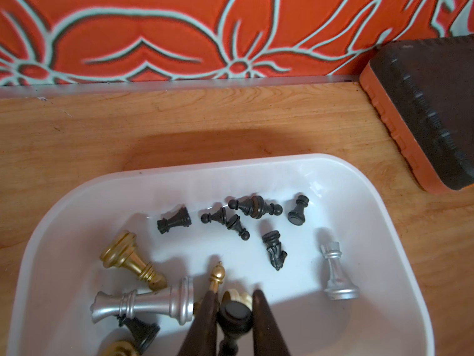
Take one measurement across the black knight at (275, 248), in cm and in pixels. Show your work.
True span ≈ 3.2 cm
Edge pixels: (269, 232), (282, 266)
Apparent span = √((282 − 269)² + (266 − 232)²) = 36 px
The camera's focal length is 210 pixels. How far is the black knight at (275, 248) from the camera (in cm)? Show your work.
Distance = focal length × true span / apparent span = 210 × 3.2 / 36 = 18.7 cm
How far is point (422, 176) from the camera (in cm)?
26.2
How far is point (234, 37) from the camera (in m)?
0.249
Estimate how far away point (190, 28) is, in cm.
22.7
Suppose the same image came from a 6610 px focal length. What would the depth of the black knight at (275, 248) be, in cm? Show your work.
Distance = focal length × true span / apparent span = 6610 × 3.2 / 36 = 587.6 cm
